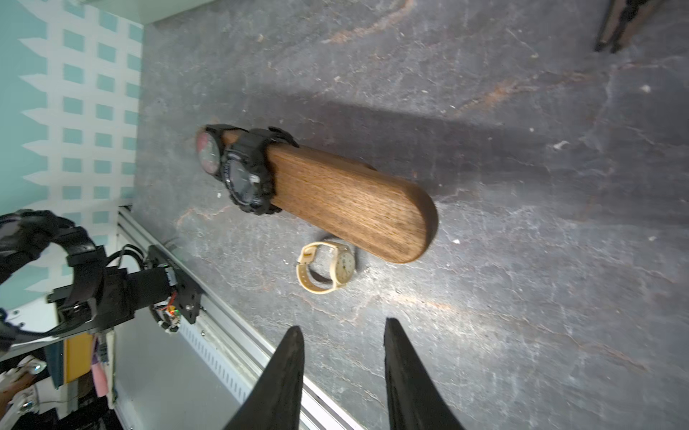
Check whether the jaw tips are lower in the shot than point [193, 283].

Yes.

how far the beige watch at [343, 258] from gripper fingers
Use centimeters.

My estimate: 15.0 cm.

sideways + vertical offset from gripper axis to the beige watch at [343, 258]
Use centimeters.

To center the beige watch at [343, 258] on the tool axis, the gripper moves 0.3 cm to the right and 6.4 cm down.

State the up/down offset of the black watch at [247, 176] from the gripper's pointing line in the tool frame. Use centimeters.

You need 2.2 cm up.

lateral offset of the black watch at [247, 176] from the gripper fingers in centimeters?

For the black watch at [247, 176]: 7.5 cm to the left.

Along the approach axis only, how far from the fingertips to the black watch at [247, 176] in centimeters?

12.2 cm along the approach axis.

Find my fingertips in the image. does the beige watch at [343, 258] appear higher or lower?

In the image, the beige watch at [343, 258] appears higher than the fingertips.

